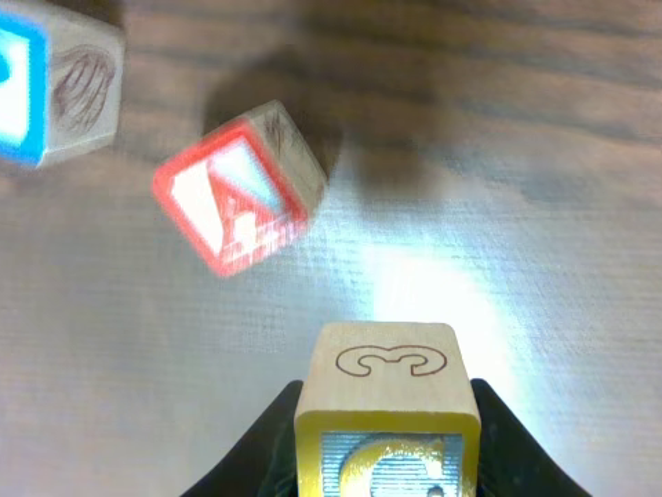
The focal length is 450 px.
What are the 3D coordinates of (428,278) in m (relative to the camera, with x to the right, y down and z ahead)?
(0.032, 0.010, 0.146)

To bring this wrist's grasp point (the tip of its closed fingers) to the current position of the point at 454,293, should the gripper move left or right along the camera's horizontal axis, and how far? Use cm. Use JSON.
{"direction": "right", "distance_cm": 3.2}

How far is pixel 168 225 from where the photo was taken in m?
0.15

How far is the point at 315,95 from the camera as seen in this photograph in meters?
0.13

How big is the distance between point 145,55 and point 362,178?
0.07m

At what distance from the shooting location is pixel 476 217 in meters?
0.14

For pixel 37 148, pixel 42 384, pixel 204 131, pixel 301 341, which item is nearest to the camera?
pixel 37 148

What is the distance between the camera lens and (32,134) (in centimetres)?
11.1

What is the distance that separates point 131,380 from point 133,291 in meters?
0.04

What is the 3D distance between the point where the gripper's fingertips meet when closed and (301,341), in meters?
0.07

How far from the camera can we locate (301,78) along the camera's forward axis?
126 millimetres

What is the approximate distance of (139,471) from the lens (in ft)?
0.67

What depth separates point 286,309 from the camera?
15.8 cm

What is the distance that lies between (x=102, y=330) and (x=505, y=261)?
0.15 meters

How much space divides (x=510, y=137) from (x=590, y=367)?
0.09 metres

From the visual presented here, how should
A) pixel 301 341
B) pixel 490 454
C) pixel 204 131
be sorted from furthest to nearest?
pixel 301 341
pixel 204 131
pixel 490 454

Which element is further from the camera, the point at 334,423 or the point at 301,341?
the point at 301,341

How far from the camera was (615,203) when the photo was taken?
0.414 ft

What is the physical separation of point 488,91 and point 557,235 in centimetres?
5.0

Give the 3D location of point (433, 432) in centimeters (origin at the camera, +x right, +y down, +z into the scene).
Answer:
(1.6, 2.9, 6.9)

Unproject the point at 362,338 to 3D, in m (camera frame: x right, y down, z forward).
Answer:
(0.007, 0.018, 0.091)

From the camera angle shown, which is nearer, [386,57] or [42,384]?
[386,57]

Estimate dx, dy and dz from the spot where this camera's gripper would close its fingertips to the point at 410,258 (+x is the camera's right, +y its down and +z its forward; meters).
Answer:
(0.017, -0.030, 0.049)

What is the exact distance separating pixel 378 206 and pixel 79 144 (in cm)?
8.3

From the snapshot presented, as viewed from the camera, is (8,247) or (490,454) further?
(8,247)

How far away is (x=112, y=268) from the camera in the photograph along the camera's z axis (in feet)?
0.53

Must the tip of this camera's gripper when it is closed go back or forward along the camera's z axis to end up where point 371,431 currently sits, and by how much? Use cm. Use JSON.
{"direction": "back", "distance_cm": 2.4}
